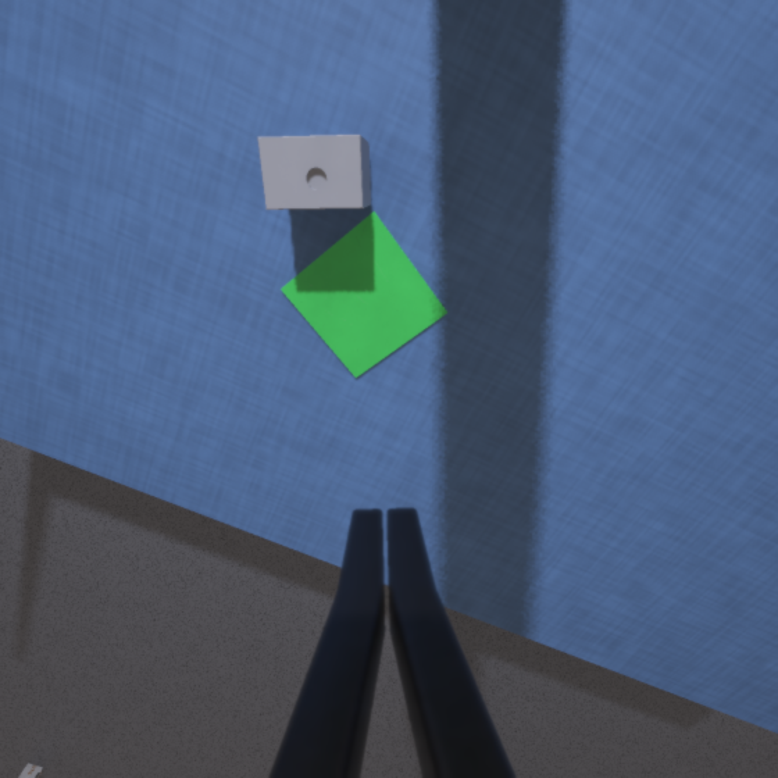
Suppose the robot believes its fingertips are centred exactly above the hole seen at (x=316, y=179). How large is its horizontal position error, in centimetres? 10
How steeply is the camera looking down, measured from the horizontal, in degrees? 66
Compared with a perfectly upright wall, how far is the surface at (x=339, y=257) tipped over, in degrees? 90
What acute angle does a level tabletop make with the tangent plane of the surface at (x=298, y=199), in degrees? 0
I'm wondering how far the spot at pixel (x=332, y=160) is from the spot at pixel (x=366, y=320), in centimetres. 13
